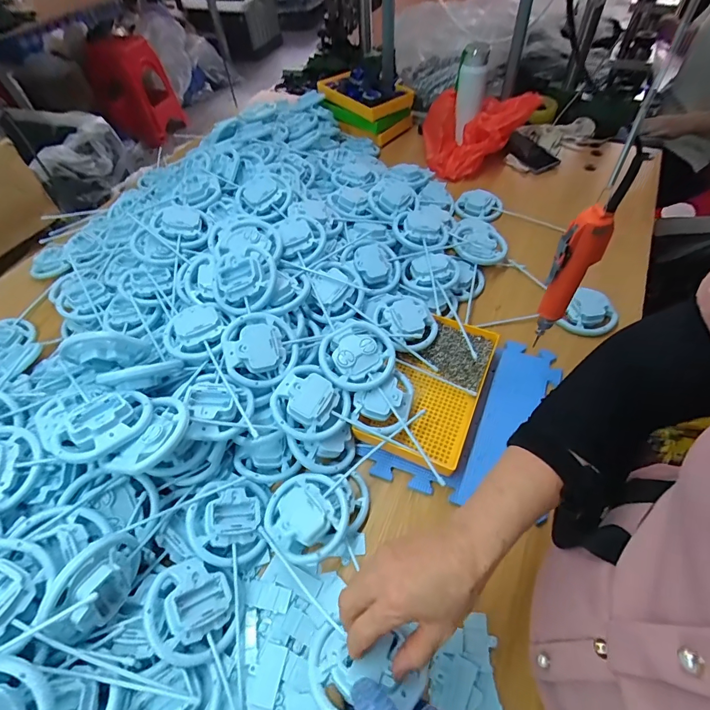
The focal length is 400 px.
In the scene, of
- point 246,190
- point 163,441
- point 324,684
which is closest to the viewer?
point 324,684

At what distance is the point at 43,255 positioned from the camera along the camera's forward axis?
0.916 metres

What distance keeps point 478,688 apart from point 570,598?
0.163 m

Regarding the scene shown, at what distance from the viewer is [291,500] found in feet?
1.627

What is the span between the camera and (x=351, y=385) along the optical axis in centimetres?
54.7

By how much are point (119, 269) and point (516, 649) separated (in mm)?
866

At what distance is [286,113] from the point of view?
1159mm

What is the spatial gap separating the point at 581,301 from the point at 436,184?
0.486 metres

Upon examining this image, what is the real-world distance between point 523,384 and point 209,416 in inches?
18.46

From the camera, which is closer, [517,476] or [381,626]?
[381,626]

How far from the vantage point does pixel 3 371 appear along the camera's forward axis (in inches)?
26.14

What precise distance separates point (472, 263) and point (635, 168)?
38.2 centimetres

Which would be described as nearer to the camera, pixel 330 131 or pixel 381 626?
pixel 381 626

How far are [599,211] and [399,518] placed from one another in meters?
0.450

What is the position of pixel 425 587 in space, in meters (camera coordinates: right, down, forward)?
(0.055, 0.179, 0.309)

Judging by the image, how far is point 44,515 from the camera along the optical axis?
440 millimetres

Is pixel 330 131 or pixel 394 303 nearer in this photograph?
pixel 394 303

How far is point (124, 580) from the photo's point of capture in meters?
0.419

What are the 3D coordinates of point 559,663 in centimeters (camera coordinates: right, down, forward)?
(16.7, 25.2, 32.7)

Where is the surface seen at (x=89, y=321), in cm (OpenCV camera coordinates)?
(-49.7, -6.2, 74.7)

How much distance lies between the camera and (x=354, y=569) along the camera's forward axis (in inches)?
19.47

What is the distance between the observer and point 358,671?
33.0 centimetres

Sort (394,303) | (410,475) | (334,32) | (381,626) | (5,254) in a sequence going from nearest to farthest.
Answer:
(381,626)
(410,475)
(394,303)
(5,254)
(334,32)
